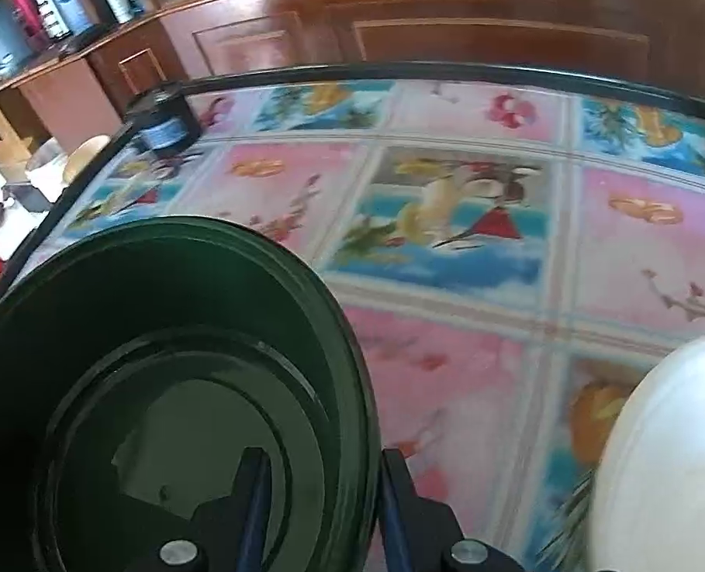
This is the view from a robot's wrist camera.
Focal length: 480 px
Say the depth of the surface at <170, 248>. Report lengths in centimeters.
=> 15.7 centimeters.
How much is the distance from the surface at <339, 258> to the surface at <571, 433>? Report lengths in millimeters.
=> 165 millimeters.
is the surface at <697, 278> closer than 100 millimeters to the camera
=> Nope.
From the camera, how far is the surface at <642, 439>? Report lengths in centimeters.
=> 13.8 centimeters.
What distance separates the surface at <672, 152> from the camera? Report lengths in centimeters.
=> 29.3 centimeters.
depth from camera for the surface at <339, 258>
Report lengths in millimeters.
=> 287 millimeters.
